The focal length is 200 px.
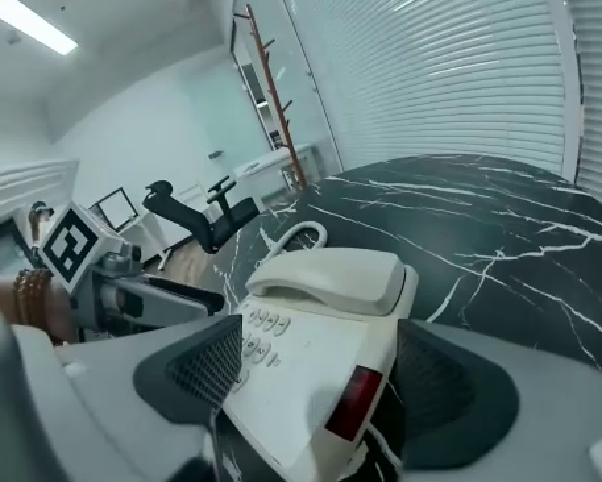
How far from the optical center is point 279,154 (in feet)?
5.37

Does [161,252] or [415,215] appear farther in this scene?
[161,252]

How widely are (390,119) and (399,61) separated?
232mm

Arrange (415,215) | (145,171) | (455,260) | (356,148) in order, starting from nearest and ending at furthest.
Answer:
1. (455,260)
2. (415,215)
3. (356,148)
4. (145,171)

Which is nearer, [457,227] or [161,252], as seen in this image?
[457,227]

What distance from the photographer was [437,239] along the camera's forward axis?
0.825ft

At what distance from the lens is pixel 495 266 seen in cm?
17.4

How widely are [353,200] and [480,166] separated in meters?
0.34

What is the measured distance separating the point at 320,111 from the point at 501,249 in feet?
3.99

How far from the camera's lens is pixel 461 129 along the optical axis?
0.44 meters

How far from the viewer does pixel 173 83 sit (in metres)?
2.24

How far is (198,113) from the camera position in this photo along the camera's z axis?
256.1cm

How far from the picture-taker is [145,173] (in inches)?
104.55

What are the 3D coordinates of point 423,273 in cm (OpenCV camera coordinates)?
(15.2, 4.3, 22.0)

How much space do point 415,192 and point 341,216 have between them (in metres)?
0.17

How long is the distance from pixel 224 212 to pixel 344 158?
99.2cm

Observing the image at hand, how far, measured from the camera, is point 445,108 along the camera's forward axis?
0.45 metres

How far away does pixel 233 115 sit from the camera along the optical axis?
2736mm

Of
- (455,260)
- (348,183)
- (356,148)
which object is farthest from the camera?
(356,148)

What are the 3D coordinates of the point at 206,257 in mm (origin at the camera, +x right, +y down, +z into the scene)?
(-1267, 230, 2557)

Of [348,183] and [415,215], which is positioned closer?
[415,215]

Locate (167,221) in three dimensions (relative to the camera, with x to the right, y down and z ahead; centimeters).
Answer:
(-225.0, -28.8, 305.2)

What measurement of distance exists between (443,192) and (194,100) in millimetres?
3524
